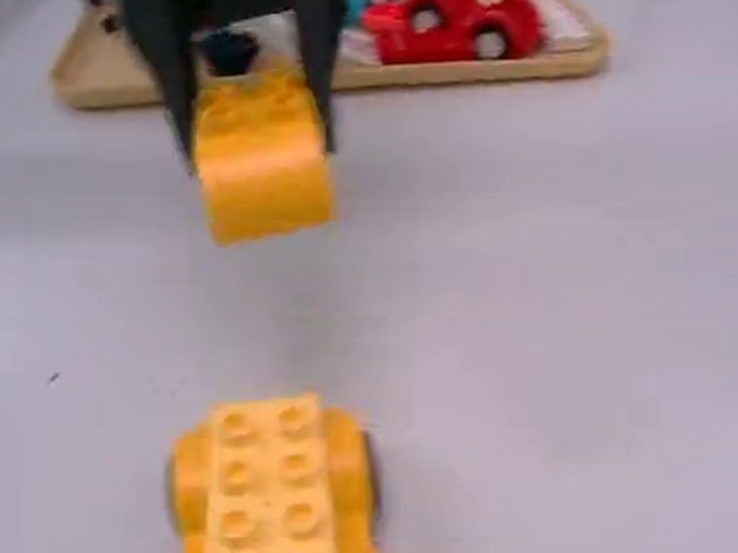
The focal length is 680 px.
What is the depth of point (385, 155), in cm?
38.2
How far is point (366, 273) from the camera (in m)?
0.305
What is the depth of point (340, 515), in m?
0.181
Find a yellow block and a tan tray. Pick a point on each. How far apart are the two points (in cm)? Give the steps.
Yellow block: at (259, 149), depth: about 16.6 cm
Tan tray: at (99, 71), depth: about 47.2 cm
Offset across the image: about 22.4 cm
Depth offset = 47.2 - 16.6 = 30.6 cm
Total distance = sqrt(offset across the image^2 + depth offset^2) = sqrt(22.4^2 + 30.6^2) = 37.9 cm
